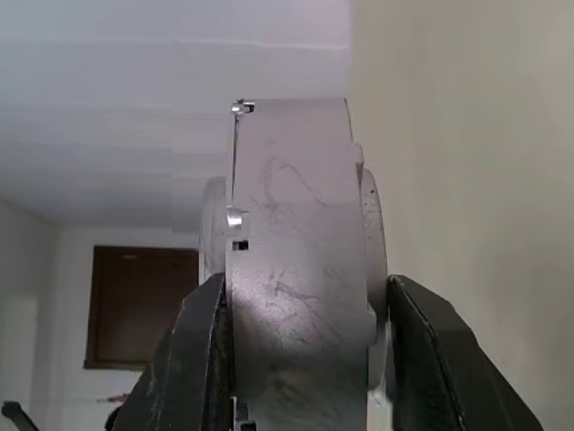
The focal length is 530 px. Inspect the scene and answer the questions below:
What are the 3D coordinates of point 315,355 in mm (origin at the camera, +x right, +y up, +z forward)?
(5, -23, 89)

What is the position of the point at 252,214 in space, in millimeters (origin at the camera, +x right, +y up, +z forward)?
(-6, 0, 94)

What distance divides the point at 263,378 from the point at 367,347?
1.8 centimetres

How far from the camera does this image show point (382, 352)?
0.094 metres

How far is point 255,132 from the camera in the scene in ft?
0.337

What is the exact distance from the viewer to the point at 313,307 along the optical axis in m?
0.089

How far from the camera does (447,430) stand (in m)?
0.070

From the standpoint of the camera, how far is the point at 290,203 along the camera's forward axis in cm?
9.4

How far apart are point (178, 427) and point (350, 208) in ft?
0.152

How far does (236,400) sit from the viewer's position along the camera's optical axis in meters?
0.089

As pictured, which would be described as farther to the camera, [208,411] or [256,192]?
[256,192]

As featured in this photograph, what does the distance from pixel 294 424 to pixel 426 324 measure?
3.0 centimetres

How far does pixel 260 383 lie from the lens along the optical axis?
0.293 feet

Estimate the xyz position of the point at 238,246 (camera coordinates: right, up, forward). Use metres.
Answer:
(-0.009, -0.005, 0.092)

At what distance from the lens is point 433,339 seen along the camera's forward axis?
7.8cm

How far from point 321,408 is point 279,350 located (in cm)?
1.3

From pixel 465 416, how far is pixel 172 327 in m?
0.042

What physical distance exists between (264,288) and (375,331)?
20 mm

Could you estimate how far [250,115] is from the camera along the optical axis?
10.5cm
